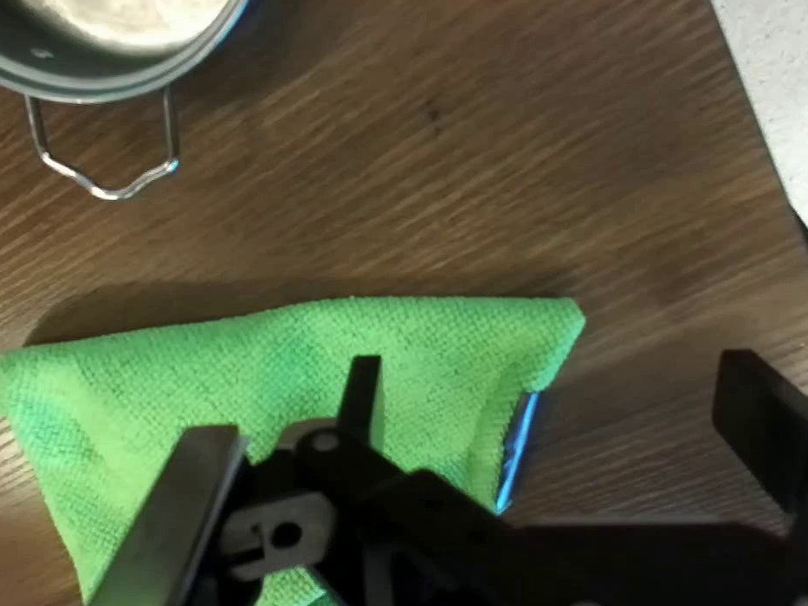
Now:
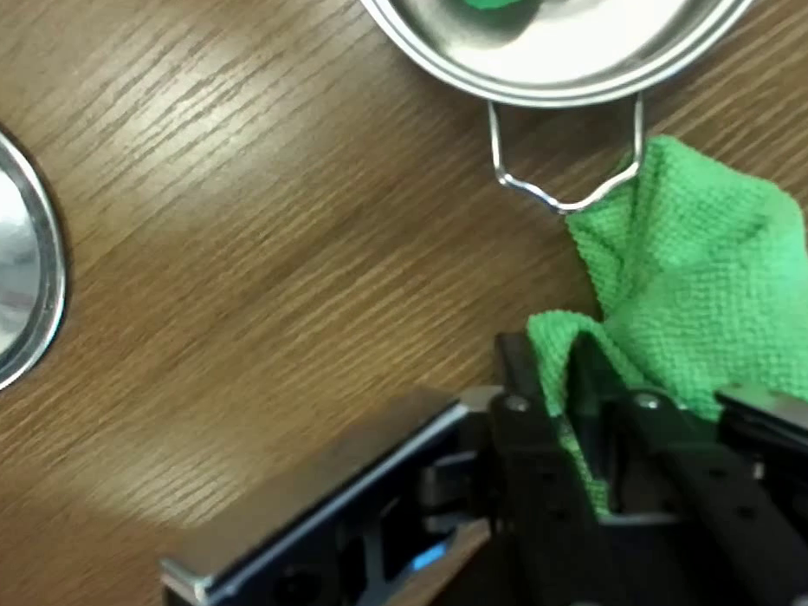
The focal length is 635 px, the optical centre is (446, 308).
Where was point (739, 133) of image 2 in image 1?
[327, 127]
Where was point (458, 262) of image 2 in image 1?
[77, 215]
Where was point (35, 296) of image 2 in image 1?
out of view
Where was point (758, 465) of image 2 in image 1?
on the gripper
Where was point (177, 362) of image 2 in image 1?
out of view
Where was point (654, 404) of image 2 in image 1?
on the gripper
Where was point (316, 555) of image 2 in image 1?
on the gripper
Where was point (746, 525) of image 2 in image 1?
on the gripper
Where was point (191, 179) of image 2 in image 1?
out of view
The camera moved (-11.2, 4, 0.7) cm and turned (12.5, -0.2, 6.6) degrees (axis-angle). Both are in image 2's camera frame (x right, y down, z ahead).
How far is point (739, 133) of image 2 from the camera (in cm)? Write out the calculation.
Match in image 1: (327, 127)
Lens distortion: small
With the camera's turn undone = (327, 127) rotated by (-12.5, 0.2, -6.6) degrees = (322, 284)
Disparity in x = 322 − 739 = -417 px
Pixels from centre = 322 − 446 = -124 px
Depth = (focal length × move right − pixels from centre × move ahead) ÷ disparity = (635 × (-11.2) − (-124) × 0.7) ÷ (-417) = (-7112 − (-86.8)) ÷ (-417) = -7025.2 ÷ (-417) = 16.8 cm
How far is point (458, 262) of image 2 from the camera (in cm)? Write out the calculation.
Match in image 1: (77, 215)
Lens distortion: small
With the camera's turn undone = (77, 215) rotated by (-12.5, 0.2, -6.6) degrees = (80, 397)
Disparity in x = 80 − 458 = -378 px
Pixels from centre = 80 − 446 = -366 px
Depth = (focal length × move right − pixels from centre × move ahead) ÷ disparity = (635 × (-11.2) − (-366) × 0.7) ÷ (-378) = (-7112 − (-256.2)) ÷ (-378) = -6855.8 ÷ (-378) = 18.1 cm
